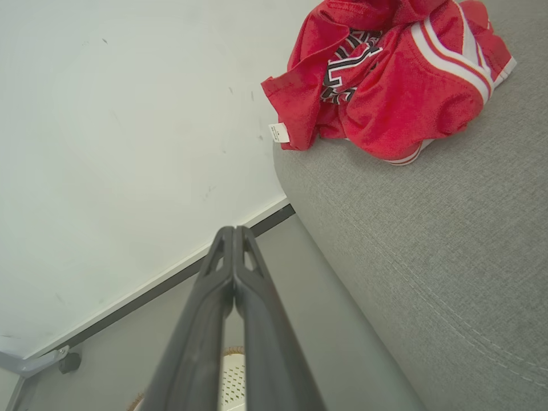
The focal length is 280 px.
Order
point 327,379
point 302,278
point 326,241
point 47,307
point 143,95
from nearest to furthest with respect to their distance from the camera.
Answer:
point 326,241 < point 327,379 < point 143,95 < point 302,278 < point 47,307

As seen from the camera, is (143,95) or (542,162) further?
(143,95)

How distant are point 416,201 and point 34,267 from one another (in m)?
0.91

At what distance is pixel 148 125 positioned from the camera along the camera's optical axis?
0.59 meters

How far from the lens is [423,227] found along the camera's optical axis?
230 millimetres

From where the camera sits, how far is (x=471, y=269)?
7.63 inches

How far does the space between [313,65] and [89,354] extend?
1.02 meters

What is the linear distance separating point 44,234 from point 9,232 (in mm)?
82

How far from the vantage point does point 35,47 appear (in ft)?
1.56

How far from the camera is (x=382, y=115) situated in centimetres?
25.8

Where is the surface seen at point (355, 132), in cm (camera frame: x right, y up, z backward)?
(7.8, 7.0, -28.2)

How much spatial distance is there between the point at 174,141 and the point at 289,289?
0.44m

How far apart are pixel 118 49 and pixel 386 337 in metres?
0.64

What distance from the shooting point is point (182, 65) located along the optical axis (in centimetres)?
55.9

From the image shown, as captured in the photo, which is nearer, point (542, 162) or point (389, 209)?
point (542, 162)

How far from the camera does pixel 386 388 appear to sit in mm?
439

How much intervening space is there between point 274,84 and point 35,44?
492 mm

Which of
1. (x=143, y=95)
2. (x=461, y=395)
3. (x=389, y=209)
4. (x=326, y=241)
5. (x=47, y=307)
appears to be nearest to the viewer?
(x=461, y=395)

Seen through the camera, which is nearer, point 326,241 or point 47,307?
point 326,241

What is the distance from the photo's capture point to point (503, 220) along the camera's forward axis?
7.68 inches

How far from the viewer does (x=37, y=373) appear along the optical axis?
82.0 centimetres

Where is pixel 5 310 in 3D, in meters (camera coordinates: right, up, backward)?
(-0.820, -0.317, -0.724)

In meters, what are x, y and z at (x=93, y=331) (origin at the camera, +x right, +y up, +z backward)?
(-0.606, -0.422, -0.839)
